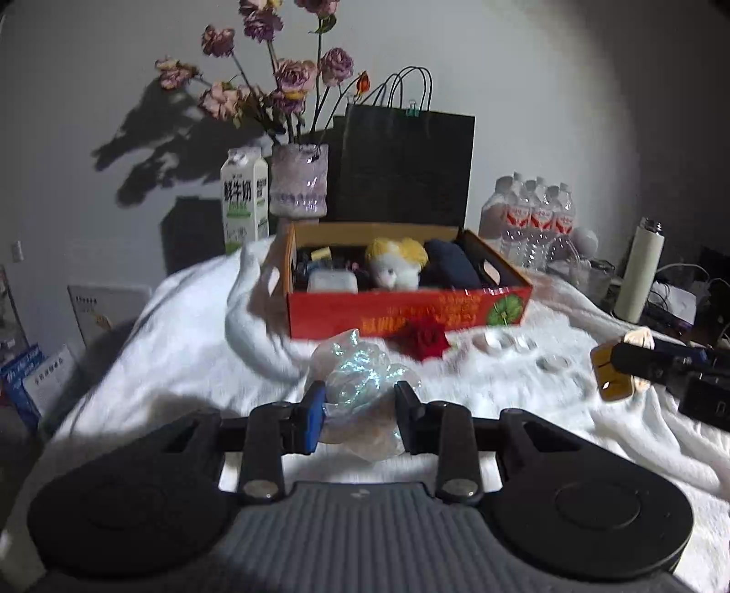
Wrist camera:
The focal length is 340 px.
1. checking depth order, the crumpled iridescent plastic wrapper at (x=361, y=379) or the milk carton at (x=244, y=201) nearer the camera?
crumpled iridescent plastic wrapper
2. checking depth order, the black paper bag at (x=406, y=169) or the plush toy at (x=397, y=262) nearer the camera?
plush toy
3. checking depth order, the red cardboard box at (x=411, y=310) or the white flask at (x=639, y=274) nearer the camera?
red cardboard box
4. checking depth order, pixel (x=469, y=442) or pixel (x=317, y=239) nearer the camera?
pixel (x=469, y=442)
5. checking depth order, pixel (x=224, y=142) or pixel (x=413, y=55) nearer the camera?
pixel (x=413, y=55)
6. checking depth order, pixel (x=509, y=169) or pixel (x=459, y=139) nearer the camera?
pixel (x=459, y=139)
7. Check whether the distance from the camera to pixel (x=425, y=179) exceeds 40 centimeters.
yes
